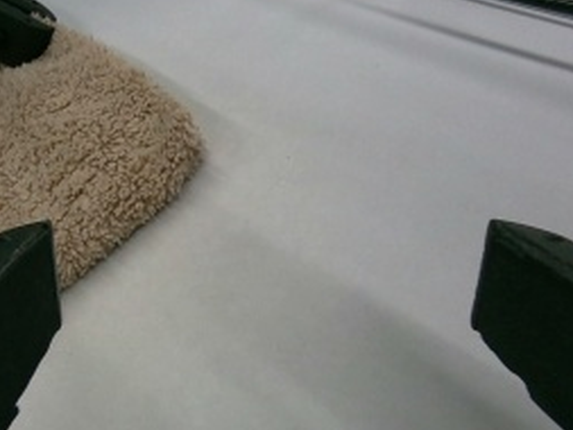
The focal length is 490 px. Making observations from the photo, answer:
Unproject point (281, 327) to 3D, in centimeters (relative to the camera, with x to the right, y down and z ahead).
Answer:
(-0.2, 3.2, 14.1)

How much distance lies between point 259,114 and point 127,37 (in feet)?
0.28

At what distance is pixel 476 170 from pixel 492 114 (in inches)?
0.94

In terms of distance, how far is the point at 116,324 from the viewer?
147mm

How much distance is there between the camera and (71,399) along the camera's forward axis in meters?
0.14

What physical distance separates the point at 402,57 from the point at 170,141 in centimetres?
9.2

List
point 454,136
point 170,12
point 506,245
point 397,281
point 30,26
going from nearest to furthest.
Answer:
point 506,245 → point 397,281 → point 454,136 → point 30,26 → point 170,12

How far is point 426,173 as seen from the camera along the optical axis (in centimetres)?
16.2

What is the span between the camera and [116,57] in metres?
0.20

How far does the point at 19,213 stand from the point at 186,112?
0.07 m

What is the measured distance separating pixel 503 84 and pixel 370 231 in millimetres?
73

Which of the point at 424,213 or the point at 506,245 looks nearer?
the point at 506,245

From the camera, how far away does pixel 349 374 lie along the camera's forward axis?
0.13 m

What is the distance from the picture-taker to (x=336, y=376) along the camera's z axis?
13.2 centimetres

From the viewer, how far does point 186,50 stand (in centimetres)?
21.1

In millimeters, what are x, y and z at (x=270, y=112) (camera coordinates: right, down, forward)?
(-6, -39, 185)

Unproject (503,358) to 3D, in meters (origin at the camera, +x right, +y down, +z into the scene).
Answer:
(0.037, 0.025, 0.091)

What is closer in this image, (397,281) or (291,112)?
(397,281)

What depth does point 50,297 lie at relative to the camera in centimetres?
8.5

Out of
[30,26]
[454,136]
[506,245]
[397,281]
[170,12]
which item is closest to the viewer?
[506,245]

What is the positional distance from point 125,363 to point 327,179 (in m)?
0.09

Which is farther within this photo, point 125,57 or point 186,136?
point 125,57

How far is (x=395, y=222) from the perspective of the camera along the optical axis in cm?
15.4
